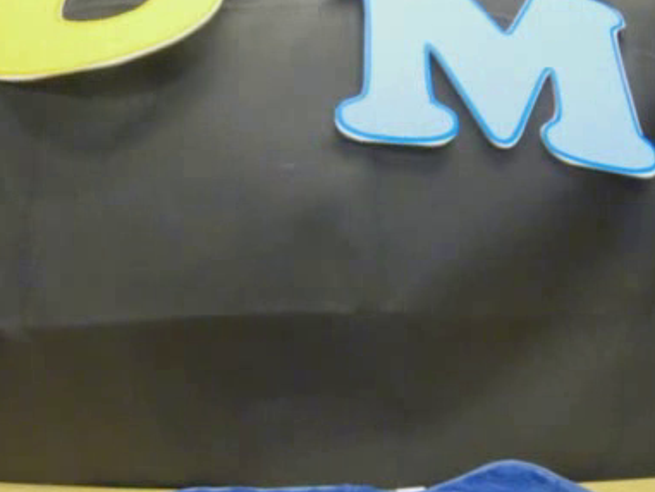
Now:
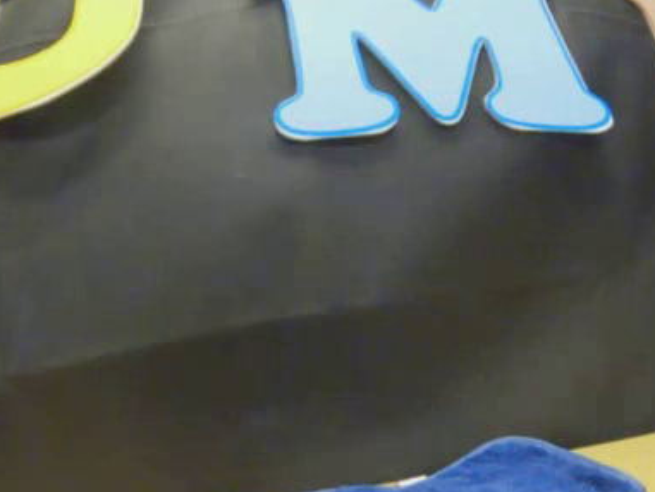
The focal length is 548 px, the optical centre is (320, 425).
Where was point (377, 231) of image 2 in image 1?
[417, 240]
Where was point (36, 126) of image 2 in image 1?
[100, 86]
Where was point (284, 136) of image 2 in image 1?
[342, 134]
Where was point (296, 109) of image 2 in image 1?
[358, 109]
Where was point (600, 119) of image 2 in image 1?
[649, 165]
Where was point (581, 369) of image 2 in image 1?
[589, 403]
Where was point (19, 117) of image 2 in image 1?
[85, 75]
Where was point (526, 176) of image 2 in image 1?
[568, 209]
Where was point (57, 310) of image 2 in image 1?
[87, 271]
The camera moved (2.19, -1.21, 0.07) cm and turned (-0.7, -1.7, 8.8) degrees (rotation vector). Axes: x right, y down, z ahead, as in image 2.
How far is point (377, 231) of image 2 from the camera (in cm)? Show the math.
In image 1: (417, 240)
Lens distortion: too large to triangulate
Depth by eye ≈ 49.8 cm
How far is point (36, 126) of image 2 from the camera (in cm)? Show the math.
In image 1: (100, 86)
Lens distortion: too large to triangulate
Depth by eye ≈ 43.5 cm
